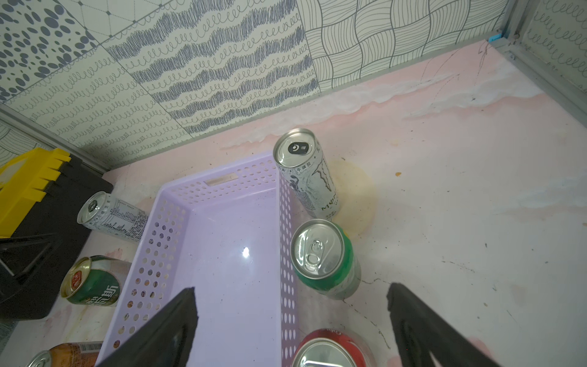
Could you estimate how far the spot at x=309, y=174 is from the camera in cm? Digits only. 23.4
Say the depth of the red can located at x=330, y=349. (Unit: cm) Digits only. 15.9
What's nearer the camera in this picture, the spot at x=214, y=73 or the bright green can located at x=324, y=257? bright green can located at x=324, y=257
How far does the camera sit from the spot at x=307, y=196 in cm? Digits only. 26.8
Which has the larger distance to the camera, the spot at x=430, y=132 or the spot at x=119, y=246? spot at x=119, y=246
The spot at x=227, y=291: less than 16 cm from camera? Nope.
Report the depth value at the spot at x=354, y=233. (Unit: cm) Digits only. 30.9
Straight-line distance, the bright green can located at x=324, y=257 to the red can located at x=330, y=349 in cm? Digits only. 6.5
